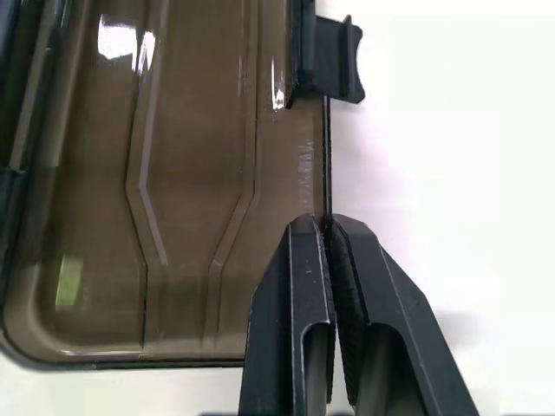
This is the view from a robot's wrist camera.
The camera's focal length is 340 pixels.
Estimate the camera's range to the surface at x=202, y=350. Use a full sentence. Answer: From the lens, the surface at x=202, y=350 is about 0.098m away.
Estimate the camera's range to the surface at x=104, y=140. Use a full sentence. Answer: From the lens, the surface at x=104, y=140 is about 0.112m away.
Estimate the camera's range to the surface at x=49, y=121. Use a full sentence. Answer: From the lens, the surface at x=49, y=121 is about 0.110m away.
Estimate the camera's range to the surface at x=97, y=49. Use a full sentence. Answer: From the lens, the surface at x=97, y=49 is about 0.121m away.
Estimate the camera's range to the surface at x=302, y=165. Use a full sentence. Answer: From the lens, the surface at x=302, y=165 is about 0.115m away.
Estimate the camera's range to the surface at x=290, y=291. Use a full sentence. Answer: From the lens, the surface at x=290, y=291 is about 0.065m away.
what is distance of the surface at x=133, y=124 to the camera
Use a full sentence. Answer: The surface at x=133, y=124 sits 0.115m from the camera.
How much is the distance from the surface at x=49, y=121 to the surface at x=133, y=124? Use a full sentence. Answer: Going straight from the surface at x=49, y=121 to the surface at x=133, y=124 covers 0.026m.
